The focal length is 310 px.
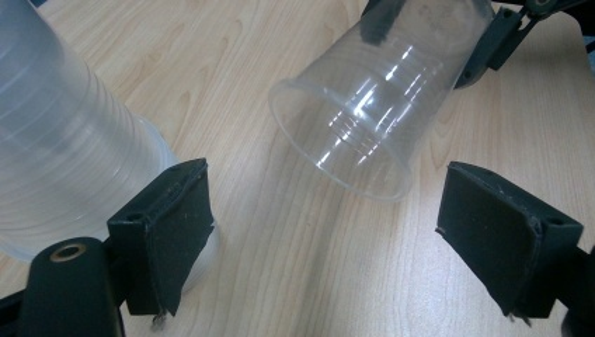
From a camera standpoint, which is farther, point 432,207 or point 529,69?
point 529,69

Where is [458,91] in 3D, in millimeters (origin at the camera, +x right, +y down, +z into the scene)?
(142, -68, 269)

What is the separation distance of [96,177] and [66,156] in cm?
1.3

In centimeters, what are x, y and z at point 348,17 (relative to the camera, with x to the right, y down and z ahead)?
(5.6, -16.7, 33.5)

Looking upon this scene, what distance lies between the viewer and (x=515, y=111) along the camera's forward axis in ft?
0.835

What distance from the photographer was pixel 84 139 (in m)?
0.096

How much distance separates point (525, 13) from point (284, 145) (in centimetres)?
16.5

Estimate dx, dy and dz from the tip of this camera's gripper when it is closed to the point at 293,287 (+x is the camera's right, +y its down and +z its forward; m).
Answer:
(-0.012, 0.065, 0.074)

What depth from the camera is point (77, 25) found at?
1.140 ft

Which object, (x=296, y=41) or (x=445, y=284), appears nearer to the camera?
(x=445, y=284)

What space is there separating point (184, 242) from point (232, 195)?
14.3 cm

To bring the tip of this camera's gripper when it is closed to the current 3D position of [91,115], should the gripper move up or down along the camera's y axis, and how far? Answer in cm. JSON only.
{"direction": "up", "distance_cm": 2.4}

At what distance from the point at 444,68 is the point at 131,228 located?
0.128 metres

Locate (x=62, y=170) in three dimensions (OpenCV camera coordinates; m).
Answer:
(-0.073, 0.001, 0.094)

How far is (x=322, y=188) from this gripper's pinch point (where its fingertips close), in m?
0.109

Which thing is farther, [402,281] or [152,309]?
[402,281]

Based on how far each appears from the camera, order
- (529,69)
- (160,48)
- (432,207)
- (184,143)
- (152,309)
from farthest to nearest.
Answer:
(160,48) > (529,69) > (184,143) > (432,207) > (152,309)

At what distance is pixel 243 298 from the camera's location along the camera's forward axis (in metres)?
0.185

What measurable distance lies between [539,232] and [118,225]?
0.087 m

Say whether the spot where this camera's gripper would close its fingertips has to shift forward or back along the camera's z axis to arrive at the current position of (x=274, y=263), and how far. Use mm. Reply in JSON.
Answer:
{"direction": "forward", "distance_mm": 82}

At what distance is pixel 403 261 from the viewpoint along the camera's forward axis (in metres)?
0.192

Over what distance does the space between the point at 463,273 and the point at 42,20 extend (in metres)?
0.227

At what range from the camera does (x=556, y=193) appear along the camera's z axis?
0.700 ft

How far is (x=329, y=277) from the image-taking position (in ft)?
0.620

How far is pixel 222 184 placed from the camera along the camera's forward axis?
0.748ft

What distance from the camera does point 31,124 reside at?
81 mm

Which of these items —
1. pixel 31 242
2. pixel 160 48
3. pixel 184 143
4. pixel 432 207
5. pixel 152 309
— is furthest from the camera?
pixel 160 48
